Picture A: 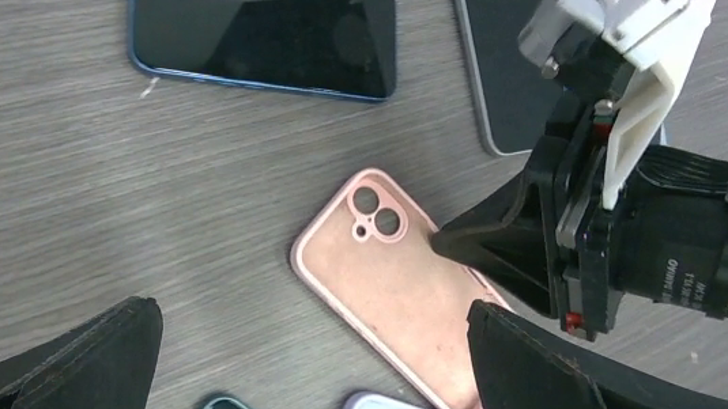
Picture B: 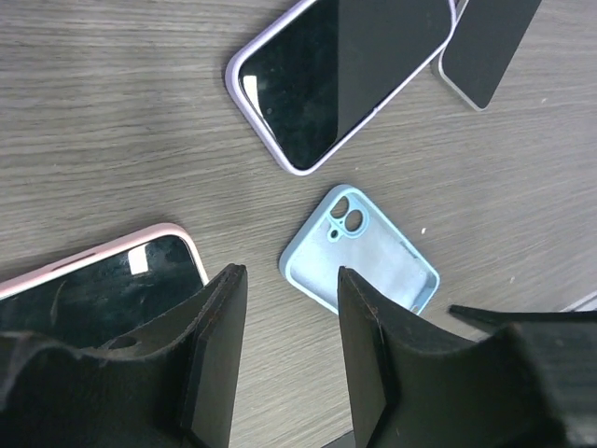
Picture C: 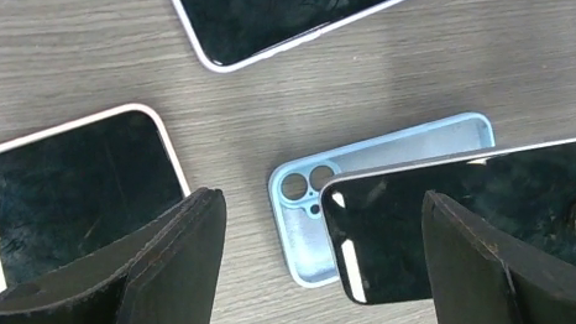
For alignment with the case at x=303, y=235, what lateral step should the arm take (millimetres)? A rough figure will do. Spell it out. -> Fourteen millimetres left
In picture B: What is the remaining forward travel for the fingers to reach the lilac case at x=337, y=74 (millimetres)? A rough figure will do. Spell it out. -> One hundred fourteen millimetres
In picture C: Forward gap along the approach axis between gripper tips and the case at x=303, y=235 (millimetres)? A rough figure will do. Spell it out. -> Sixty-two millimetres
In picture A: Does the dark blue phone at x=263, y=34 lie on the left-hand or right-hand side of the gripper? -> Left
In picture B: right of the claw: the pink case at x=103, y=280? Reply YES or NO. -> NO
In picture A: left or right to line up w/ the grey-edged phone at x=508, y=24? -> Right
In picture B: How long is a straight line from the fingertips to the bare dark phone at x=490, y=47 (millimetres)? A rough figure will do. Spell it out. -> Two hundred thirty-nine millimetres
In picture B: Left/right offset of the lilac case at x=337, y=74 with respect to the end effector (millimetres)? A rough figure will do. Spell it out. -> Twenty-five millimetres right
